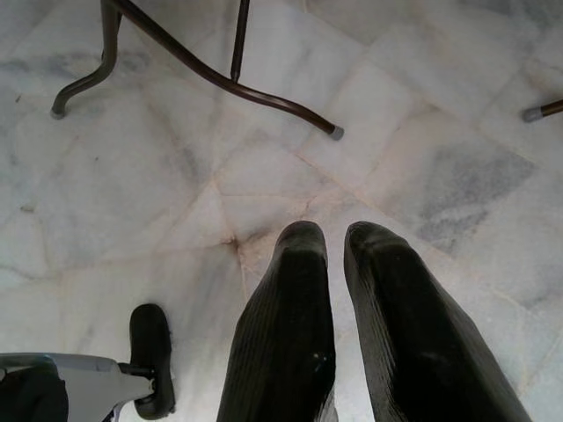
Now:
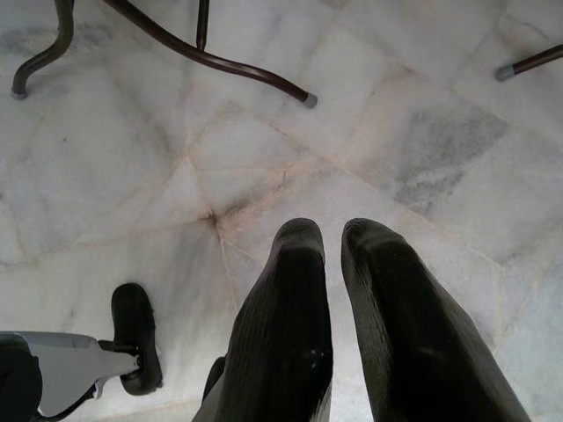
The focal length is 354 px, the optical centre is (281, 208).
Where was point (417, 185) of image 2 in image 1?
[440, 222]
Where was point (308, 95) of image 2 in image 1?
[334, 127]
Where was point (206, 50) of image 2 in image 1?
[238, 82]
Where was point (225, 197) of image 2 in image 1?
[248, 223]
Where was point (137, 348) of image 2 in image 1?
[153, 371]
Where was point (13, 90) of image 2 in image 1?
[53, 110]
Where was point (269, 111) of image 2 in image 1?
[295, 141]
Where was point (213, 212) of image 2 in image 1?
[235, 237]
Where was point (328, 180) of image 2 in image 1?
[351, 212]
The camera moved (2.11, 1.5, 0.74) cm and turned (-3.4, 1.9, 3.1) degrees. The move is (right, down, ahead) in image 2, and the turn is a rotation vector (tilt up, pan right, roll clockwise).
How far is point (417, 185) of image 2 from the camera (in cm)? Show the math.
Same point in image 1: (440, 222)
Lens distortion: small
Corrected for the turn = (440, 222) rotated by (3.4, -1.9, -3.1) degrees = (426, 193)
Disparity in x = 426 - 417 = 9 px, too small to triangulate
Estimated depth ≈ 67.6 cm
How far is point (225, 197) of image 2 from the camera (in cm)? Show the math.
Same point in image 1: (248, 223)
Lens distortion: small
Corrected for the turn = (248, 223) rotated by (3.4, -1.9, -3.1) degrees = (236, 204)
Disparity in x = 236 - 225 = 11 px
Pixels from centre = 236 - 281 = -45 px
Depth = (focal length · move right - pixels from centre · move ahead) / disparity = (354 · 2.11 - (-45) · 0.74) / 11 = (746.94 - (-33.3)) / 11 = 780.24 / 11 = 70.9 cm
